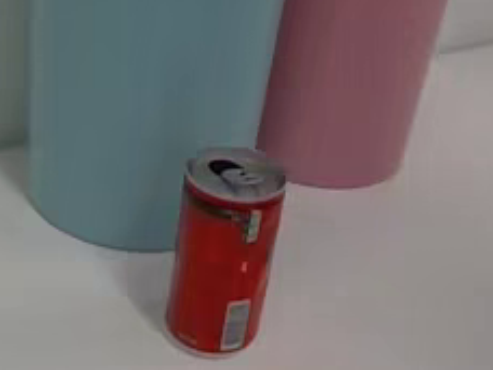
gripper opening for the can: 4.7 centimetres
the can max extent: 10.5 centimetres
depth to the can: 40.6 centimetres
